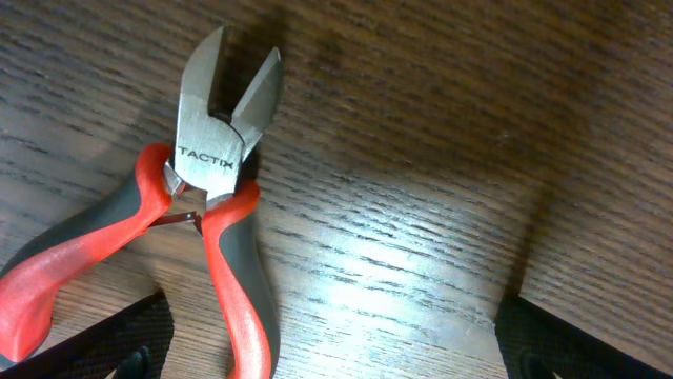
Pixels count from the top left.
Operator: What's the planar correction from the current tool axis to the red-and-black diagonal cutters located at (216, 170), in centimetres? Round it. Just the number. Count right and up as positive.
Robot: (-2, 5)
